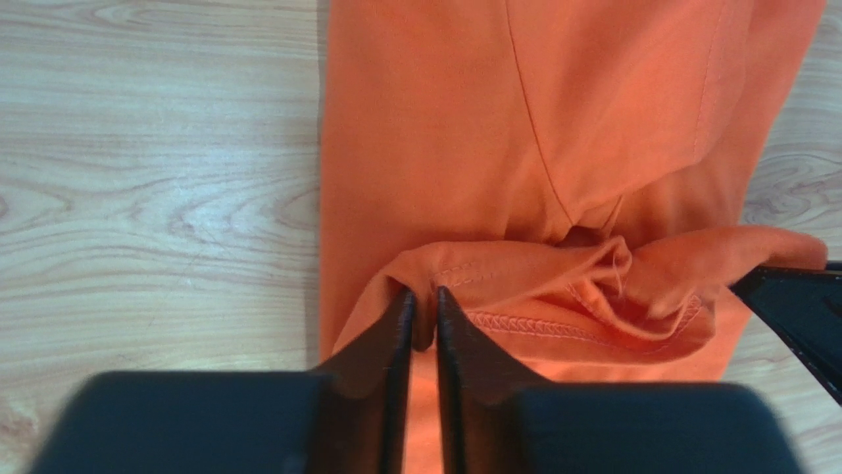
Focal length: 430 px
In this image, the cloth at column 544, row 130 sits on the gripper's right.
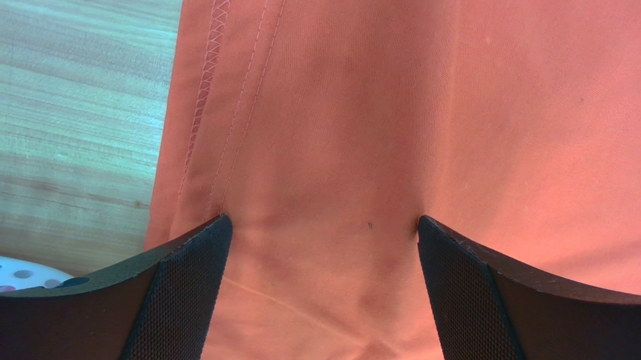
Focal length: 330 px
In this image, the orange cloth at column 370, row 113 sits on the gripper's right.
